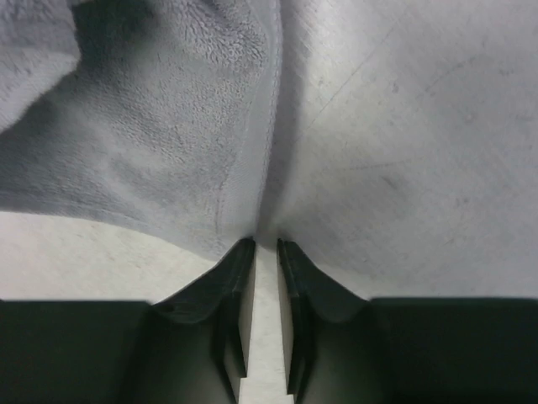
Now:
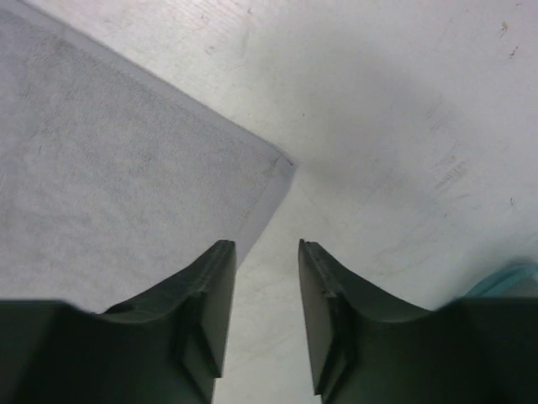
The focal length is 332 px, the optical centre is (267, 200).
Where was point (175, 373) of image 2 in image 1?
on the gripper
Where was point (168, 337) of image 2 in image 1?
on the gripper
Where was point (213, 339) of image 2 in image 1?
on the gripper
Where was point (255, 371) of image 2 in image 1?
out of view
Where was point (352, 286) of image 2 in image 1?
on the gripper
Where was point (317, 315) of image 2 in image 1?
on the gripper
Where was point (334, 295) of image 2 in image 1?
on the gripper
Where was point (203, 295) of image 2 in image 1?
on the gripper
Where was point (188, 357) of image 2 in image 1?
on the gripper
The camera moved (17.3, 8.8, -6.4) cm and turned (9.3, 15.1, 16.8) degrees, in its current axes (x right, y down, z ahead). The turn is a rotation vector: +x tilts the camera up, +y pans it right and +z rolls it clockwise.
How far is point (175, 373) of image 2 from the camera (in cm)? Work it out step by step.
Same point in image 1: it moves with the camera, so can't triangulate
Depth by eye ≈ 6.3 cm
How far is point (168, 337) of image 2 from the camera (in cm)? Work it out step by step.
Same point in image 1: it moves with the camera, so can't triangulate
Depth by eye ≈ 5.7 cm
